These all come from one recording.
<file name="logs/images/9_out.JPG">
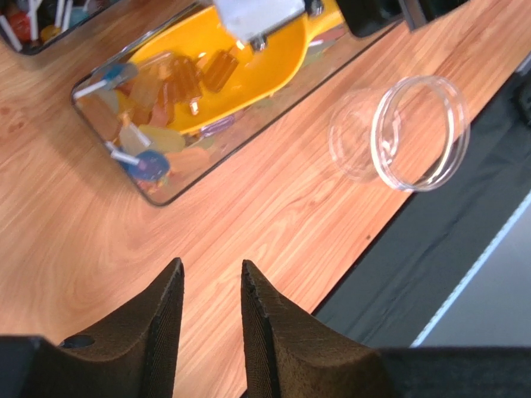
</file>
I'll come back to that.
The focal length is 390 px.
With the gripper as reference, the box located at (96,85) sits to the left.
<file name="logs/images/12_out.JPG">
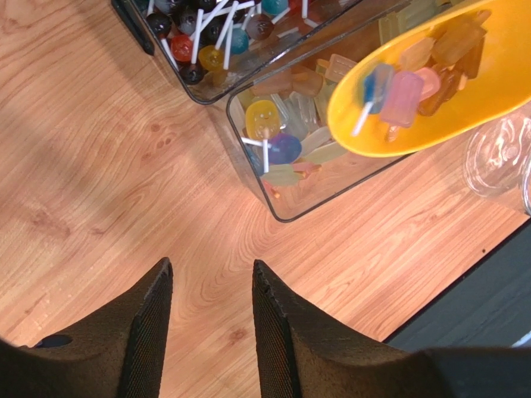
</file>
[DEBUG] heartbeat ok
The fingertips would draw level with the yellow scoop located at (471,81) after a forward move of 11 cm.
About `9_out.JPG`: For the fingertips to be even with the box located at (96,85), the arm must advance 13 cm.
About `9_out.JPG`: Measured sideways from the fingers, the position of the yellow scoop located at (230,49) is 1 cm right.
